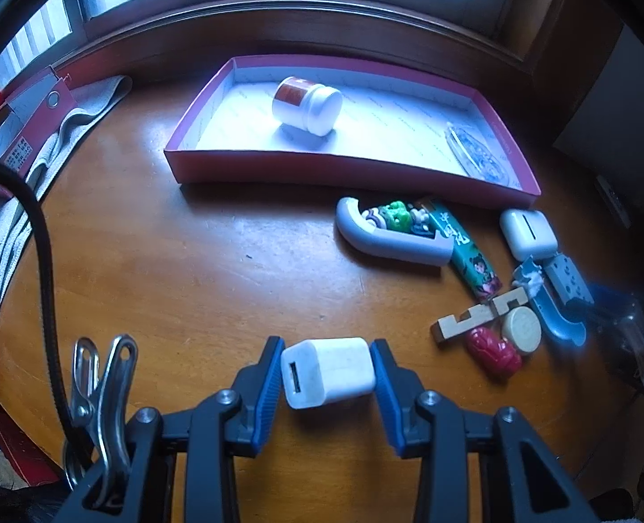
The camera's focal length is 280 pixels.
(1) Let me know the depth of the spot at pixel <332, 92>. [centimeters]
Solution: 17.1 cm
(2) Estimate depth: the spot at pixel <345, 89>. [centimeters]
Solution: 24.6 cm
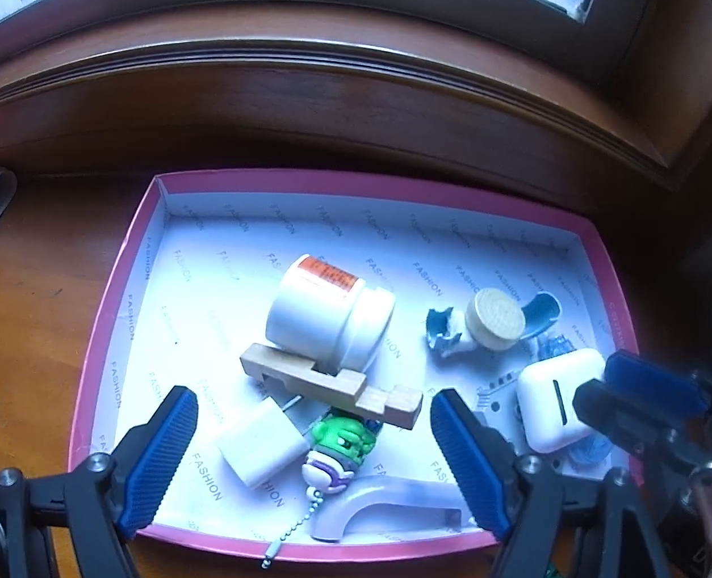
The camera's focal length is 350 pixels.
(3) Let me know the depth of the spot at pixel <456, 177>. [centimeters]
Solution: 19.1 cm
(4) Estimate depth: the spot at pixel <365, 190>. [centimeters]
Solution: 18.6 cm
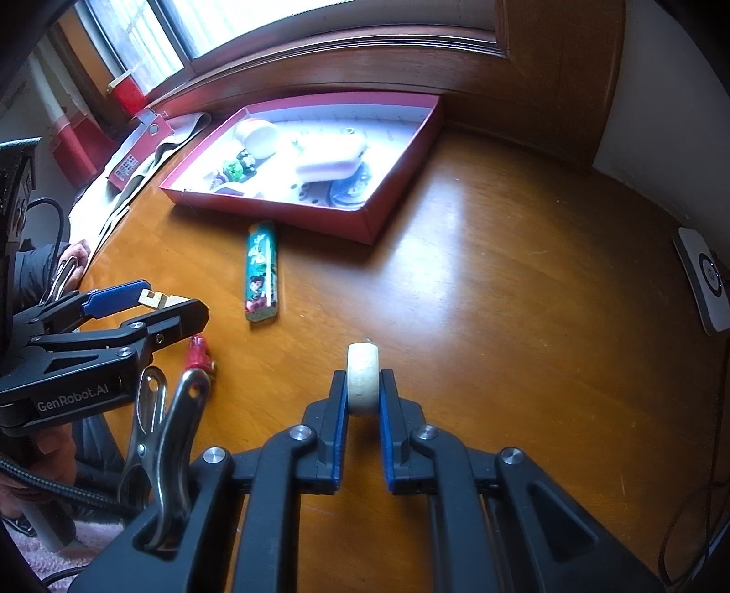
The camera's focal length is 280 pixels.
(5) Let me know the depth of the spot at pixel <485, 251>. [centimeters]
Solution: 16.0 cm
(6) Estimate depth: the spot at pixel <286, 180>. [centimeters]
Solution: 22.6 cm
